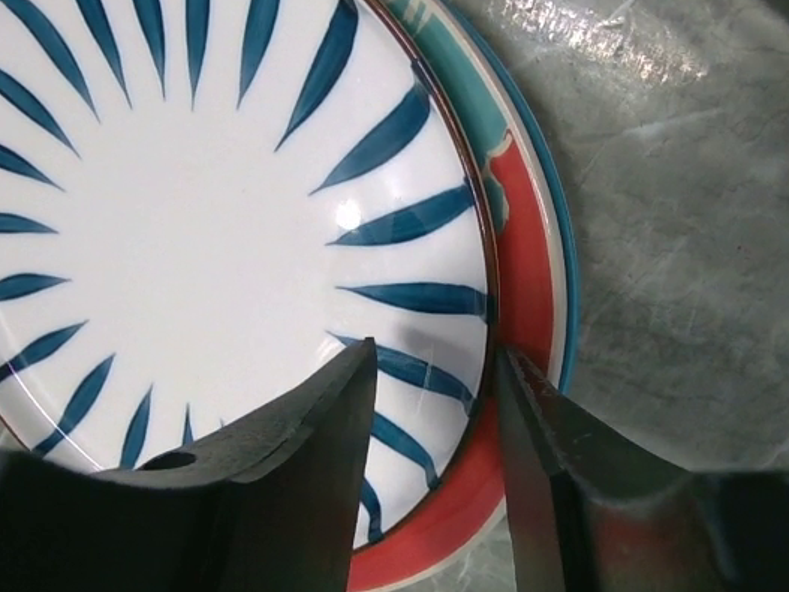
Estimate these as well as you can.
- How far left/right must the TCP travel to sit in line with the navy-striped plate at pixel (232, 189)? Tell me briefly.
- Something like 6.5 centimeters to the left.
- Is the navy-striped plate still farther away than 2.5 centimeters along the line the tool tip is pointing? (yes/no)
- yes
